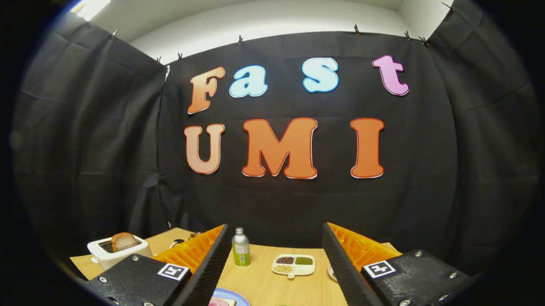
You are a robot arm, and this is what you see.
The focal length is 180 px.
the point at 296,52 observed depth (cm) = 91.3
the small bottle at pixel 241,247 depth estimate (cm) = 57.1
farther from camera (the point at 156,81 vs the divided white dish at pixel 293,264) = point at 156,81
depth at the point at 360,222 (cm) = 75.7
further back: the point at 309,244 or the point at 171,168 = point at 171,168
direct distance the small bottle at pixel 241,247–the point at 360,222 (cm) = 56.8
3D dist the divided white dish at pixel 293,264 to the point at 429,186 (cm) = 78.1
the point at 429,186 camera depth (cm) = 66.4
